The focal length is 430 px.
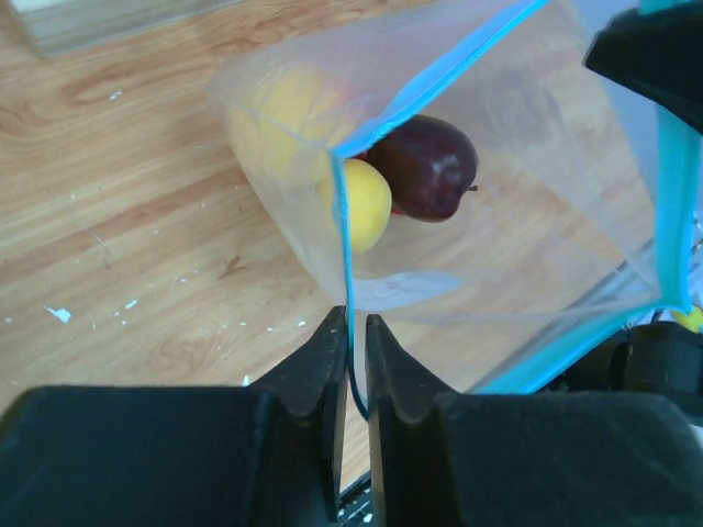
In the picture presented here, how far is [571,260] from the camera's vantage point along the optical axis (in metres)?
0.48

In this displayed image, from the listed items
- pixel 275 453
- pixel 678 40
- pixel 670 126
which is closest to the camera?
pixel 275 453

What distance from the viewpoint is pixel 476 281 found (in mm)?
424

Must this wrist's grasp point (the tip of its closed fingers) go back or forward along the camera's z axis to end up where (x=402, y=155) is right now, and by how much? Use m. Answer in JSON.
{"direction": "forward", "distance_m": 0.145}

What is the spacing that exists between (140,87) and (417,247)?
0.26 m

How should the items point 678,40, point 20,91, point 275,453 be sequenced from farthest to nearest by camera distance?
point 20,91 → point 678,40 → point 275,453

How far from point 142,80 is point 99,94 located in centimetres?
3.2

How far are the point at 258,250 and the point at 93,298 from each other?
11.8cm

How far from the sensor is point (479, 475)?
3.0 cm

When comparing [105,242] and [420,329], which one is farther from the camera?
[420,329]

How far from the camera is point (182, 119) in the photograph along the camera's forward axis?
0.33 metres

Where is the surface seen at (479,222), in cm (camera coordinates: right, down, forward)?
(12.2, -4.5, 43.2)

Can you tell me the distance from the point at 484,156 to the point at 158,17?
1.036 feet

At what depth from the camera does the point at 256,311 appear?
335 millimetres

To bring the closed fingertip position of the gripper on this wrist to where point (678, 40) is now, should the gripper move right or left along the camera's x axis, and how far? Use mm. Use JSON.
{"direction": "right", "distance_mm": 90}

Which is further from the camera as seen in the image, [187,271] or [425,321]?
[425,321]

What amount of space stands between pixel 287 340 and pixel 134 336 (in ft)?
0.36

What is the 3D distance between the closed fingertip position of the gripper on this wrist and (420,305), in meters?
0.25

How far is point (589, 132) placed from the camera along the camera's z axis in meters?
0.51

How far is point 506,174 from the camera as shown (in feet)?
1.49

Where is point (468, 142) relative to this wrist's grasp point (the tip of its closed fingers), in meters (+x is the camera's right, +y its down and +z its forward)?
(0.079, -0.107, 0.154)

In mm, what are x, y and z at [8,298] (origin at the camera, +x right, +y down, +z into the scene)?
(-225, 20, 272)

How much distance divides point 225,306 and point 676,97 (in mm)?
290

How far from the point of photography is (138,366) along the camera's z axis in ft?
0.98

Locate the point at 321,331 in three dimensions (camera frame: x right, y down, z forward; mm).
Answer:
(-10, 17, 118)

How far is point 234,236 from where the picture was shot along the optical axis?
333 mm

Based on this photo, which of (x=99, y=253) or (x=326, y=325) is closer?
(x=326, y=325)
